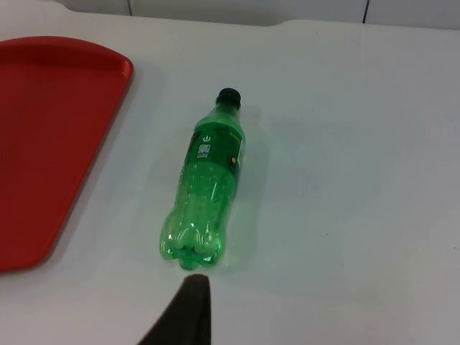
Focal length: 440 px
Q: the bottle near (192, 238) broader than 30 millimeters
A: Yep
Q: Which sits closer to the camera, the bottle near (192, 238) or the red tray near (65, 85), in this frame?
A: bottle
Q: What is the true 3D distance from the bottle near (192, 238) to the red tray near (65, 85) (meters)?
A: 0.353
